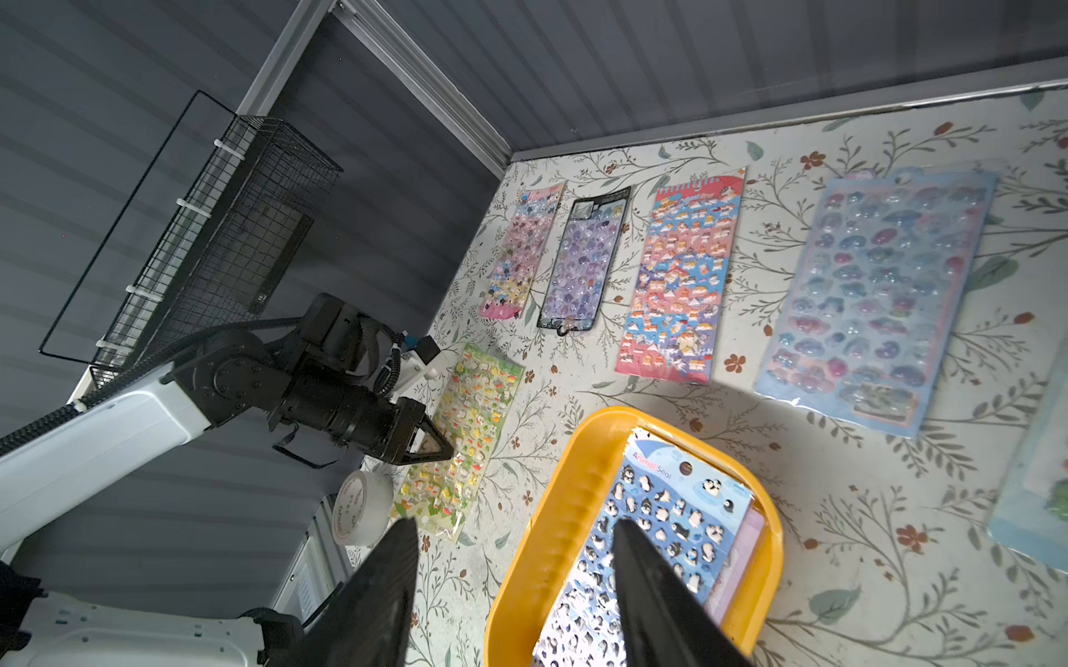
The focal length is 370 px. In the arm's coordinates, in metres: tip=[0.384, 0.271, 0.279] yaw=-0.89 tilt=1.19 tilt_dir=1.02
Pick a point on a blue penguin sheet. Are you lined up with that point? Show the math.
Blue penguin sheet: pixel (673, 494)
Where the gripper would land if lowered vertically: (752, 582)
Offset right in the image ≈ -0.040 m
Offset up in the image ≈ 0.057 m
Image right, in the arm's axes = (cos(yaw), sin(yaw)) = (cos(-0.89), sin(-0.89)) = (0.629, -0.777)
Image up, in the arm's axes = (-sin(yaw), cos(yaw)) = (0.777, 0.629)
Move = offset right × image right + offset up × image up = -0.040 × (0.629, -0.777) + 0.057 × (0.777, 0.629) = (0.019, 0.067) m
Goal = tip + move = (0.384, 0.271) + (0.019, 0.067) = (0.403, 0.338) m
Distance to move = √(0.019² + 0.067²) = 0.070 m
Lined up (within 0.02 m)? 0.070 ≥ 0.02, so no
